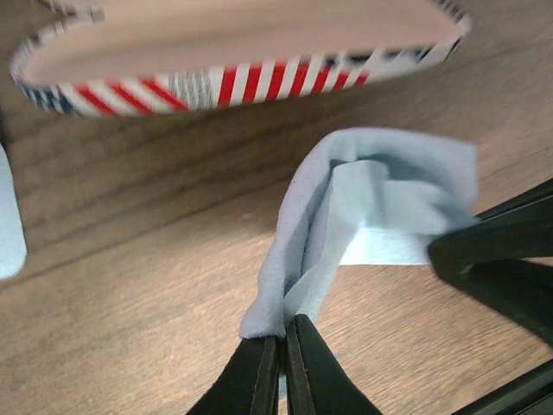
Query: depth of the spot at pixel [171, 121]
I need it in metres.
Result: 0.150 m
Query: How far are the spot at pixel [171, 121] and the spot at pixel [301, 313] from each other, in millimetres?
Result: 103 mm
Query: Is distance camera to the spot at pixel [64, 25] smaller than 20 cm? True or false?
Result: true
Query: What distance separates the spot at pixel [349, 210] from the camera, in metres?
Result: 0.119 m
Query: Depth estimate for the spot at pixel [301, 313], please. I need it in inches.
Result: 3.8 in
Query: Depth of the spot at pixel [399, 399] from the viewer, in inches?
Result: 7.8 in
